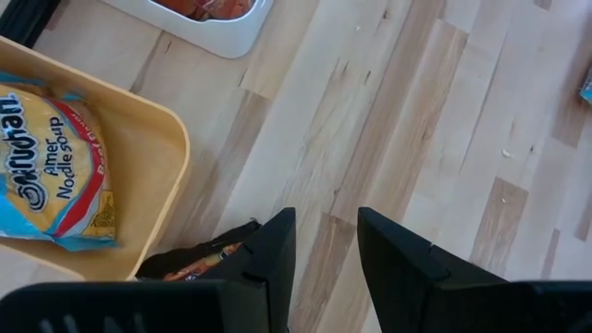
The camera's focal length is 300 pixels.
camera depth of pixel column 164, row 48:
30.1 cm.
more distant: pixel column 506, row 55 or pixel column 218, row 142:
Pixel column 506, row 55.
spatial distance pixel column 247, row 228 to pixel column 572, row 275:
37.2 cm.
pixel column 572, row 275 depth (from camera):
34.0 cm.
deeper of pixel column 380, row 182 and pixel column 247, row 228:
Pixel column 380, row 182.
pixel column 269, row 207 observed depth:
29.9 cm.
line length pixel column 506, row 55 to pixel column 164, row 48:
39.3 cm.
